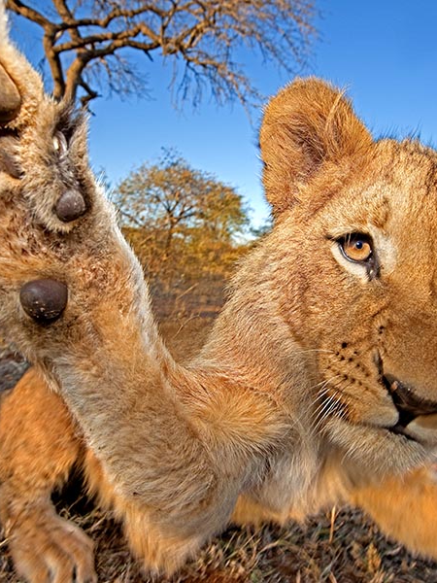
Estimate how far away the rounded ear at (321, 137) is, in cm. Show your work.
Edges: (264, 196), (362, 122)
Physical size ≈ 12.2 cm
Size in pixels = √((362 − 264)² + (196 − 122)²) = 123 px
Focal length ≈ 390 px
Depth = focal length × physical size / size in pixels = 390 × 12.2 / 123 = 38.7 cm
